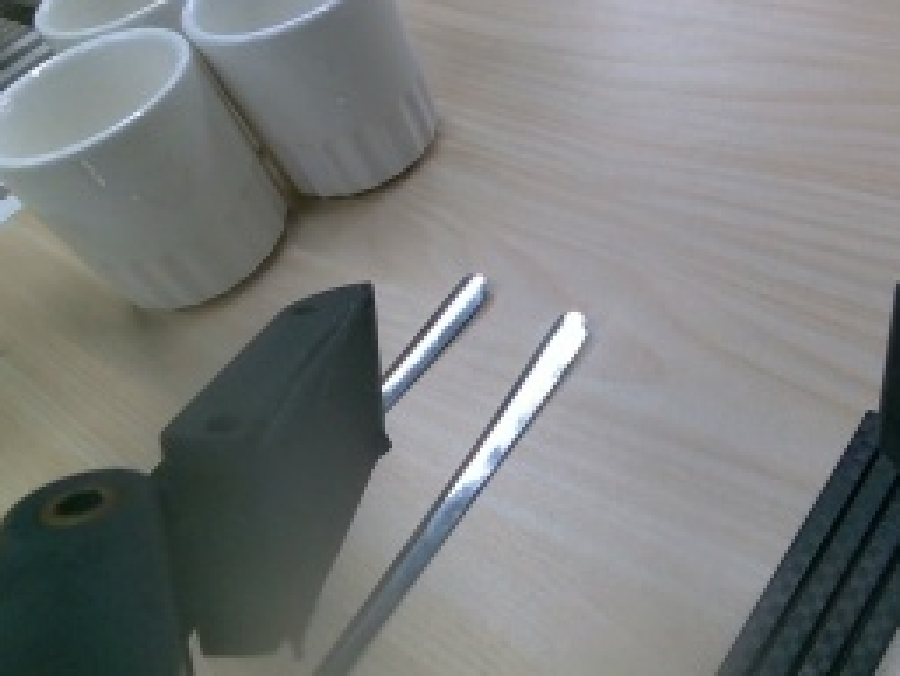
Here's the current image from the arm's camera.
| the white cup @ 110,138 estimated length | 9cm. |
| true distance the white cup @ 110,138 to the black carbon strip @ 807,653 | 20cm. |
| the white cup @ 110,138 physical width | 6cm. |
